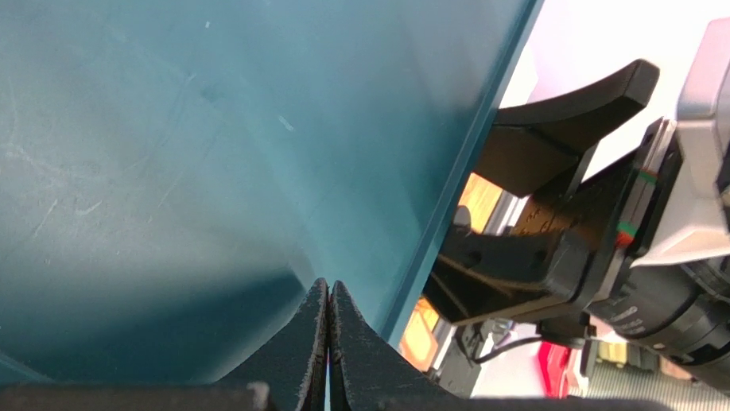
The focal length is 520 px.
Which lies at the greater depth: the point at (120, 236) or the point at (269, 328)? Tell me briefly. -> The point at (269, 328), I'd say.
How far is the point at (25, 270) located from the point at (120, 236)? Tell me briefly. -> Roughly 2 centimeters in a straight line.
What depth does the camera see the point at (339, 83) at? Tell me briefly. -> I'd estimate 17 centimeters.
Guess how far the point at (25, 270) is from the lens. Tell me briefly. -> Approximately 10 centimeters.
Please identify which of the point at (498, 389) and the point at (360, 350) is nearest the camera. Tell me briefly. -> That would be the point at (360, 350).
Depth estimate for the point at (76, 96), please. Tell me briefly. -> 10 centimeters or so.
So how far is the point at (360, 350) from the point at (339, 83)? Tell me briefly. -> roughly 10 centimeters
